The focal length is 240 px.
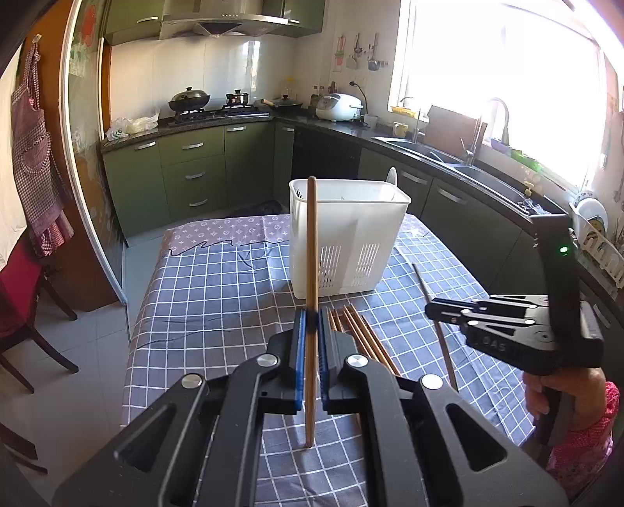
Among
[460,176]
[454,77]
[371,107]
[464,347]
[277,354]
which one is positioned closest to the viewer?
[277,354]

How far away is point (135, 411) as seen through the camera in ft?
0.566

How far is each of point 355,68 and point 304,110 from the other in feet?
1.907

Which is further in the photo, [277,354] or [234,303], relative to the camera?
[234,303]

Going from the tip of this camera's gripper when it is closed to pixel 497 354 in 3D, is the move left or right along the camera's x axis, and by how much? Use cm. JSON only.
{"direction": "right", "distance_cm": 12.9}

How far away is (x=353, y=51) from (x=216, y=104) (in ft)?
3.991

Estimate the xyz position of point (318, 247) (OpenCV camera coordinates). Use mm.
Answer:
(10, -10, 282)

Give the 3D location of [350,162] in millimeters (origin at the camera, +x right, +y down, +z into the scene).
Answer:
(205, -479, 1154)

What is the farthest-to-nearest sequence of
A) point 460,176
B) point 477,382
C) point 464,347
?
point 460,176 → point 464,347 → point 477,382

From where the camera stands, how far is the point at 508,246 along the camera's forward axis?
24.44 inches

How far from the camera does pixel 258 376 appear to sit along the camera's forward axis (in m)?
0.071

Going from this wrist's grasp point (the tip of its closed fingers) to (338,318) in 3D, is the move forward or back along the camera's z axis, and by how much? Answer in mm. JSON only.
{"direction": "forward", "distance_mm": 180}

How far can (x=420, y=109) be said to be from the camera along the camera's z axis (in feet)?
3.773

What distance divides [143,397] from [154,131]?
1.596 metres

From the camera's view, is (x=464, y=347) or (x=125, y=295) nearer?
(x=464, y=347)

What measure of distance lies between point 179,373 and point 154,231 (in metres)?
1.676

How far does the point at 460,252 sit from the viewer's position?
80.7cm

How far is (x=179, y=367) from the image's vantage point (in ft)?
0.769

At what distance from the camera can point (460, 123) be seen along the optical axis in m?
1.013

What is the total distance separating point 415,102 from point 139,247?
2228mm

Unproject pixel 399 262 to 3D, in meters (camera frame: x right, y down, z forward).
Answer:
(0.167, 0.013, 0.425)

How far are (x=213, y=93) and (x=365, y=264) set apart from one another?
2.087 meters

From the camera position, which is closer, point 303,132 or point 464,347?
point 464,347

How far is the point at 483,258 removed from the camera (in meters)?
0.722

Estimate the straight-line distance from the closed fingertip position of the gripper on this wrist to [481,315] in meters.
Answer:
0.149

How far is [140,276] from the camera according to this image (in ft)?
4.112

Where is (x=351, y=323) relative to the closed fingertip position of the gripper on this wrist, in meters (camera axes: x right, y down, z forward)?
(0.056, 0.057, 0.182)
